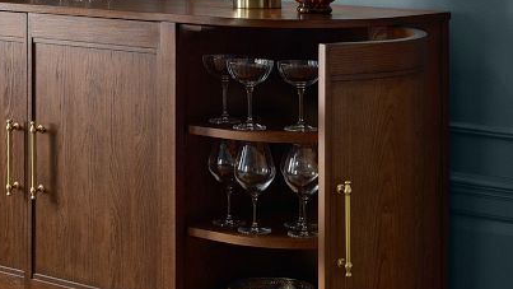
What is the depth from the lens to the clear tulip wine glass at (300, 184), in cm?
317.2
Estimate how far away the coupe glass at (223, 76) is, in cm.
326.2
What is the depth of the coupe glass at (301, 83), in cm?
317.6
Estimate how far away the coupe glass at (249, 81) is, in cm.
320.3
